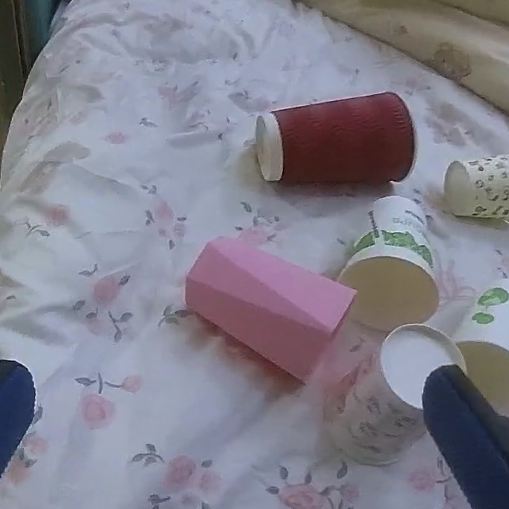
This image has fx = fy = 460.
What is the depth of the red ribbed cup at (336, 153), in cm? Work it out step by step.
Real size ≈ 7.3 cm
Opposite edges: (328, 101), (341, 184)
Size in pixels = √((341 − 328)² + (184 − 101)²) = 84 px
Depth = focal length × real size ÷ size in pixels = 460 × 7.3 ÷ 84 = 40.0 cm
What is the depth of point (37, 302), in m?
0.264
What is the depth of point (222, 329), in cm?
29.6
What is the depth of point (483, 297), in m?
0.291
